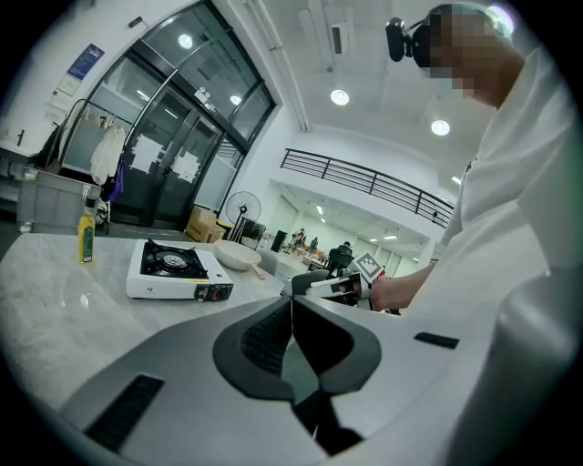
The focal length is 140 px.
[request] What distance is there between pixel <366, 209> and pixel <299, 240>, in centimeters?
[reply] About 378.4 centimeters.
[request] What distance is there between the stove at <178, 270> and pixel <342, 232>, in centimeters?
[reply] About 675.7 centimeters.
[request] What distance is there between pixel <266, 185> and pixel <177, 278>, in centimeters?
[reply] About 436.7 centimeters.
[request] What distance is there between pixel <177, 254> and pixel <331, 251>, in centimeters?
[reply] About 263.0 centimeters.
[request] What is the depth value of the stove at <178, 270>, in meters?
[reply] About 0.349 meters.
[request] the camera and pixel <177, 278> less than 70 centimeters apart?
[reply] Yes
